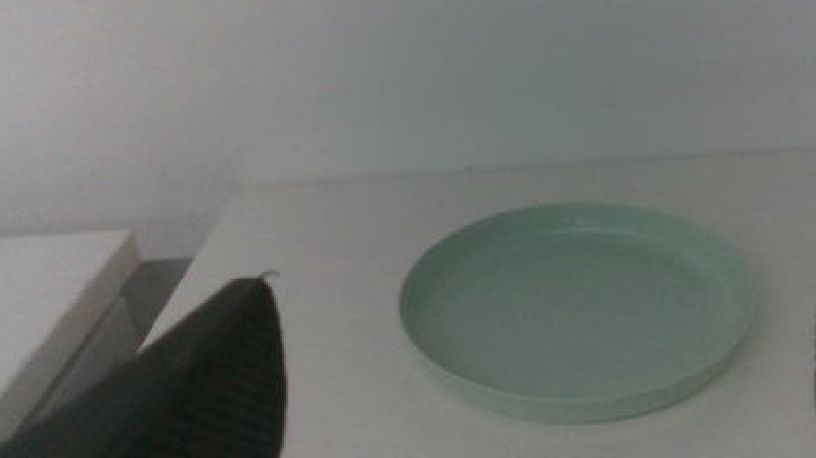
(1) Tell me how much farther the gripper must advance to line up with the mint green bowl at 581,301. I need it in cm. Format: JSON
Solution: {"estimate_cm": 30.4}
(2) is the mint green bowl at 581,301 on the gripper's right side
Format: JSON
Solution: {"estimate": true}
